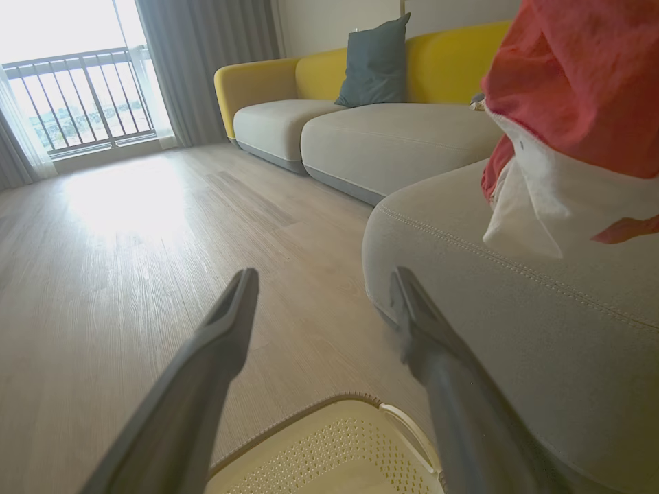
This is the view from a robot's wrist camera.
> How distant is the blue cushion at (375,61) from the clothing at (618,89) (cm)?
~170.4 cm
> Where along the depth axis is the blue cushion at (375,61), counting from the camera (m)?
~1.616 m
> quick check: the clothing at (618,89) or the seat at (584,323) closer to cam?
The clothing
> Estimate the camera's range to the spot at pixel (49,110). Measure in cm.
~266.4 cm
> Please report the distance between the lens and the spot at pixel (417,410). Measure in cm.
~63.0 cm
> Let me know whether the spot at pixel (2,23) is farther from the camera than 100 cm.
Yes
